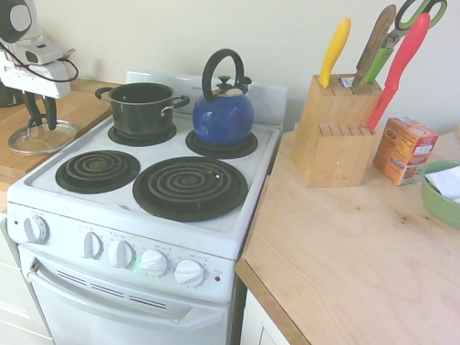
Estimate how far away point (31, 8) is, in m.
0.727
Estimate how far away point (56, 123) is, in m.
0.875
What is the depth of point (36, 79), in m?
0.791
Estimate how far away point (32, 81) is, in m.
0.802
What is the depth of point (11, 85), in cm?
84.8
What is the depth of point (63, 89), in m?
0.783
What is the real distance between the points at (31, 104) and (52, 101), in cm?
7.2
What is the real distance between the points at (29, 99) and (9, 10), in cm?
25.4
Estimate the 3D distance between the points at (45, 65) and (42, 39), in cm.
7.0
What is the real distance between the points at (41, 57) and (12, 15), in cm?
10.1
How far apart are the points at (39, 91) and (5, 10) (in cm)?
20.3
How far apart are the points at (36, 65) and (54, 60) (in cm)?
3.9
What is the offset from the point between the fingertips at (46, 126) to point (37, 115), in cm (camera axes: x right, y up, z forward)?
-2.0, 2.7, -0.3
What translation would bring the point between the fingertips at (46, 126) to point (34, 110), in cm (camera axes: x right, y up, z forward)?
-2.3, 3.6, -1.6
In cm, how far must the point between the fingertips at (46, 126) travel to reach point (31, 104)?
6.2
